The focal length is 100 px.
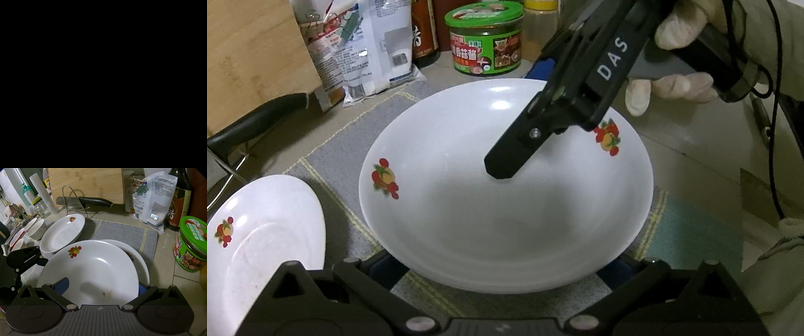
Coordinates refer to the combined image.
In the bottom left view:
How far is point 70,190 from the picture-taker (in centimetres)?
29.8

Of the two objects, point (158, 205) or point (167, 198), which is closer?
point (167, 198)

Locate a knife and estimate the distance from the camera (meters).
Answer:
(93, 201), 0.263 meters

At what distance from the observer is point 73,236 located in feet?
0.97

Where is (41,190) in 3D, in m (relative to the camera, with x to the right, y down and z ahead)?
(-0.306, -0.346, 0.347)

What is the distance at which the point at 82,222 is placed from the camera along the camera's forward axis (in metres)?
0.29

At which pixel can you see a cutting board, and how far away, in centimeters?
(85, 185), 25.8 centimeters

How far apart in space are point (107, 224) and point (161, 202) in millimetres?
173

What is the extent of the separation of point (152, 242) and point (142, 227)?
5.7 centimetres

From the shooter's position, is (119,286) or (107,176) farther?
(107,176)

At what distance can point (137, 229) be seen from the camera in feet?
0.78

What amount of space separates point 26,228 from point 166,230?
0.66m

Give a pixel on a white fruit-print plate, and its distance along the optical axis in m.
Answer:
[90,271], 0.171 m

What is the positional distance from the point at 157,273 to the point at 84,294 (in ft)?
0.47

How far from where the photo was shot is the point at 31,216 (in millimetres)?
577

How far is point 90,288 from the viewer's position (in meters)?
0.16

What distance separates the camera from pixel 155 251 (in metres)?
0.19

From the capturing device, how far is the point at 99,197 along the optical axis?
266mm

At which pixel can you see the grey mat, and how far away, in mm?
(123, 232), 247 mm

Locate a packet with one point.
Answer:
[152, 200]

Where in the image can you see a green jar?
(191, 245)

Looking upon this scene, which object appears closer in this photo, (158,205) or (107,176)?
(158,205)

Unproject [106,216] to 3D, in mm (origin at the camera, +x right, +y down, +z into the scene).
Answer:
(20, -136, 313)
